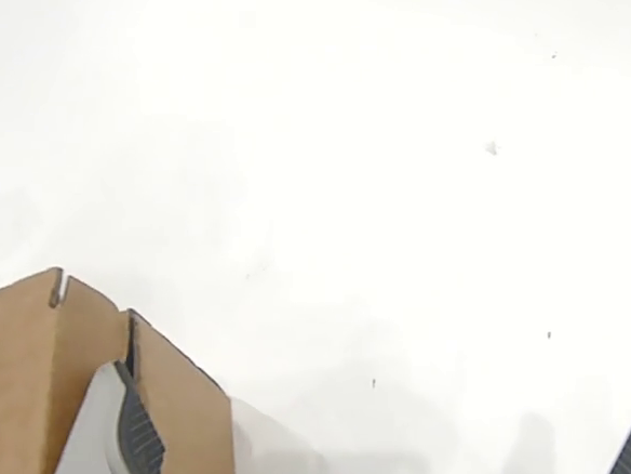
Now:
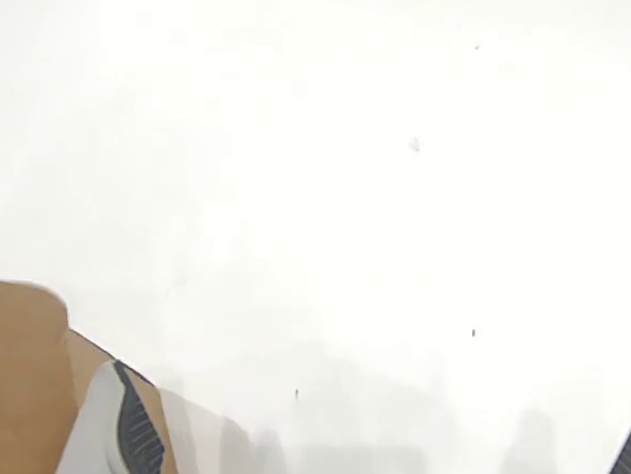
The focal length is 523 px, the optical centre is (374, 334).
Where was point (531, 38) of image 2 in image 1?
[607, 50]
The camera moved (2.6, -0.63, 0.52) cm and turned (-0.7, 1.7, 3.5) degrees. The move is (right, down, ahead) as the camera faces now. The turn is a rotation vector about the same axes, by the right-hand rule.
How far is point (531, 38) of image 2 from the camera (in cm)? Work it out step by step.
In image 1: (607, 50)
Lens distortion: small
Corrected for the turn = (607, 50) rotated by (0.7, -1.7, -3.5) degrees = (572, 32)
Parallax in x = 572 - 531 = 41 px
Pixels from centre = 572 - 374 = 198 px
Depth = (focal length · move right - pixels from centre · move ahead) / parallax = (523 · 2.6 - 198 · 0.52) / 41 = (1359.8 - 102.96) / 41 = 1256.84 / 41 = 30.7 cm
